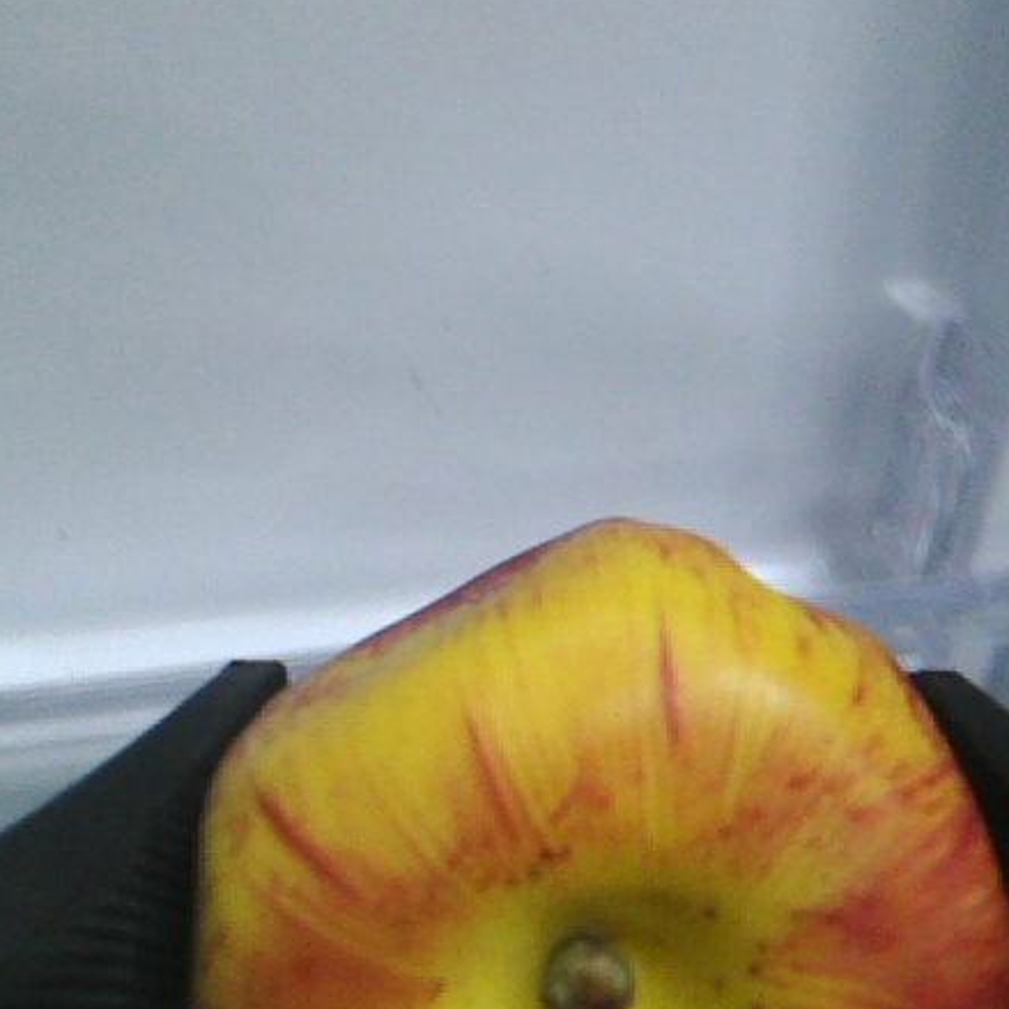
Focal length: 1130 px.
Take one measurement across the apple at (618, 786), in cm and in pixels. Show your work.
Physical size ≈ 6.0 cm
Edges: (212, 786), (966, 786)
Size in the image = 966 − 212 = 754 px
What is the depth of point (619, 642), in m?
0.084
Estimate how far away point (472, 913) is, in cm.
8.0
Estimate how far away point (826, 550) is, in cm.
31.2
